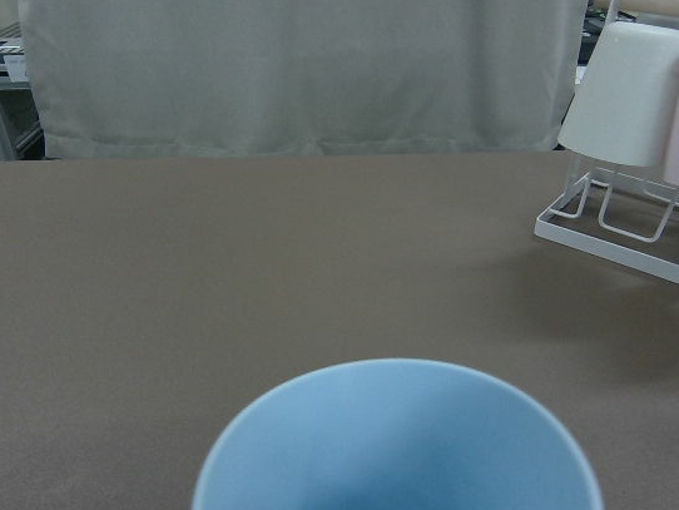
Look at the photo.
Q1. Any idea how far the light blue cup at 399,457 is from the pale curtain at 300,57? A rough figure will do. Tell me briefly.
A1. Roughly 104 cm in a straight line.

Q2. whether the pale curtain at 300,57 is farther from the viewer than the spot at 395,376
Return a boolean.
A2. true

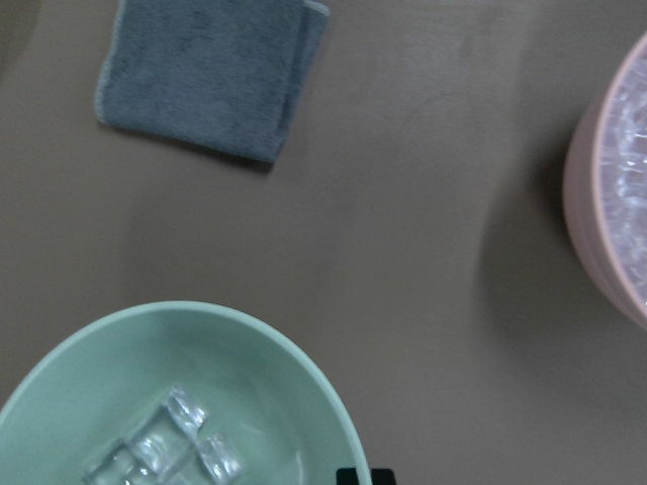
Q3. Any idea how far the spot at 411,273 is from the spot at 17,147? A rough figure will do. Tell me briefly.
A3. Roughly 28 cm in a straight line.

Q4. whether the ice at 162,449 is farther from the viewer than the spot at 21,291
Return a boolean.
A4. false

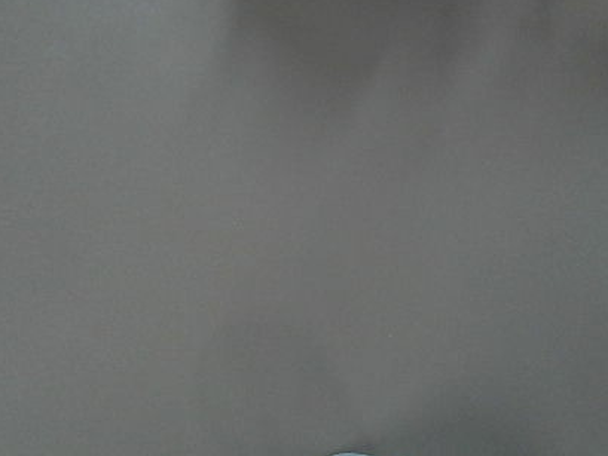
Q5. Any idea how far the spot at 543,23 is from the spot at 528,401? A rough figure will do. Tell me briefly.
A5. Roughly 23 cm in a straight line.

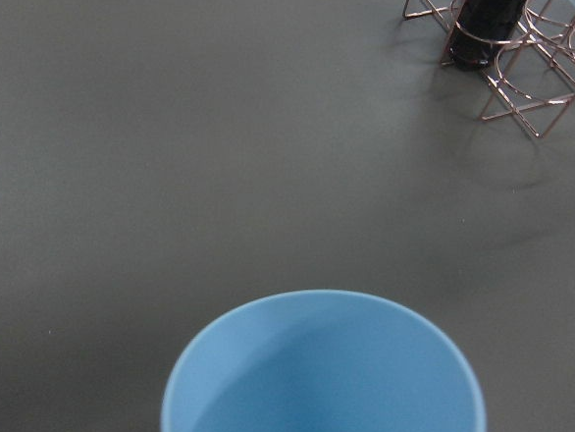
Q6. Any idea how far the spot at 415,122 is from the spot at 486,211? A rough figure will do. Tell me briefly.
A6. Roughly 11 cm in a straight line.

